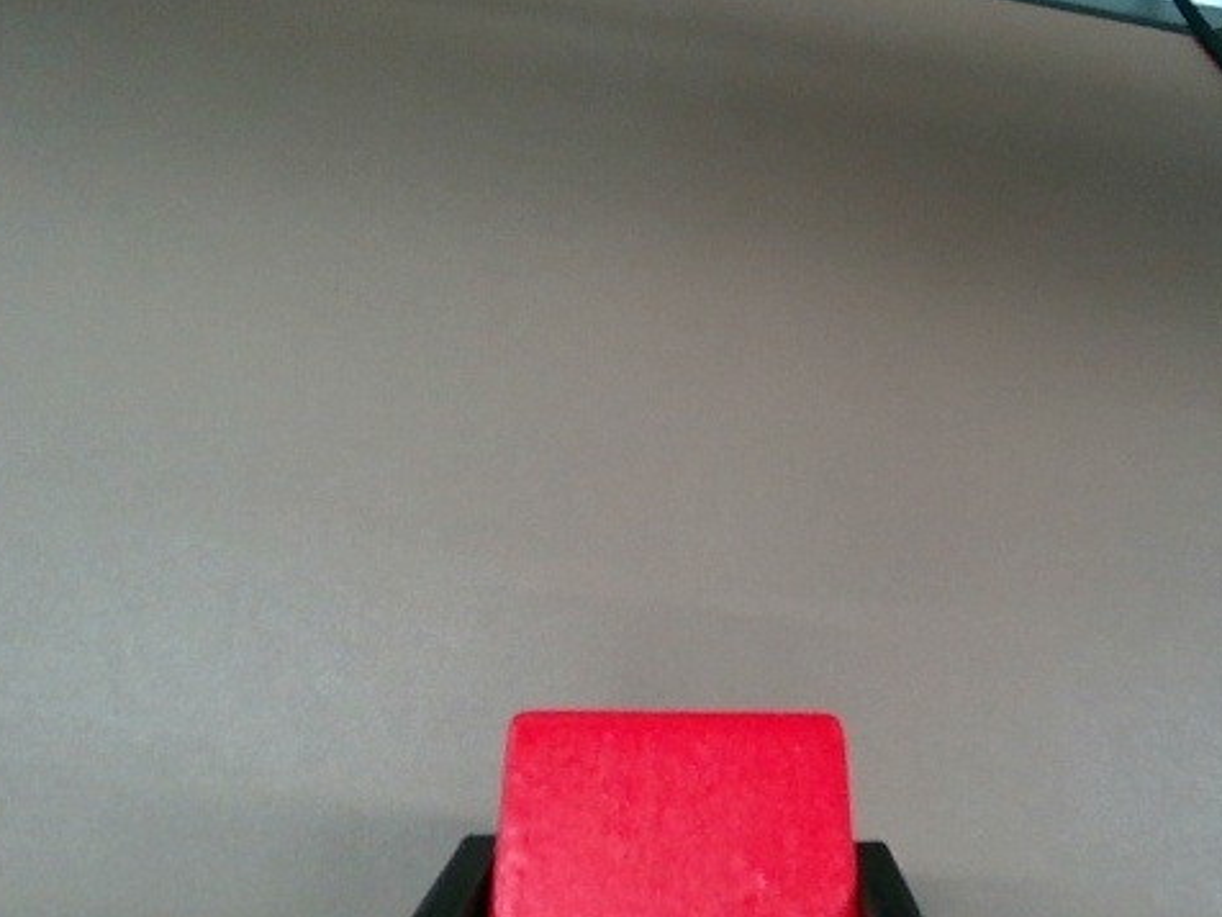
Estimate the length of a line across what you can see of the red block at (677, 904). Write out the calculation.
Real size: about 5.0 cm
Endpoints: (494, 904), (856, 904)
Size in pixels = 856 - 494 = 362 px
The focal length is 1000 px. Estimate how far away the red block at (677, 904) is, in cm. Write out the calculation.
Depth = focal length * real size / size in pixels = 1000 * 5.0 / 362 = 13.8 cm
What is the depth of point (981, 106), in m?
0.34
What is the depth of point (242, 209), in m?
0.30
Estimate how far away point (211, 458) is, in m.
0.28
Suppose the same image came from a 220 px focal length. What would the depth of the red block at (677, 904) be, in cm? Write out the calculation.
Depth = focal length * real size / size in pixels = 220 * 5.0 / 362 = 3.0 cm
